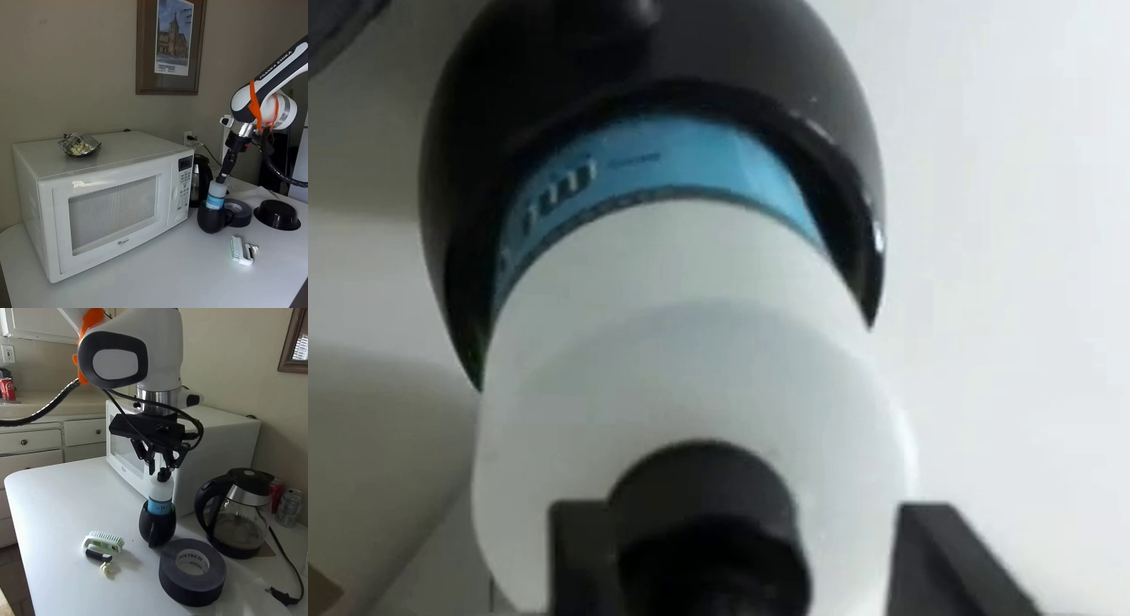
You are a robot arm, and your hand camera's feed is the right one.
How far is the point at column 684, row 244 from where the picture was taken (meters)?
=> 0.212 meters
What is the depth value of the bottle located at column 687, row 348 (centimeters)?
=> 19.3 centimeters
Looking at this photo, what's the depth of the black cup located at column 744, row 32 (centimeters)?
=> 27.8 centimeters
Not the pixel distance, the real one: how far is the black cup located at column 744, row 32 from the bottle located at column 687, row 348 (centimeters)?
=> 10.5 centimeters
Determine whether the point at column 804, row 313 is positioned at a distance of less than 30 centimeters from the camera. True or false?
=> true
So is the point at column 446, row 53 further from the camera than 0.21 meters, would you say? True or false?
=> true
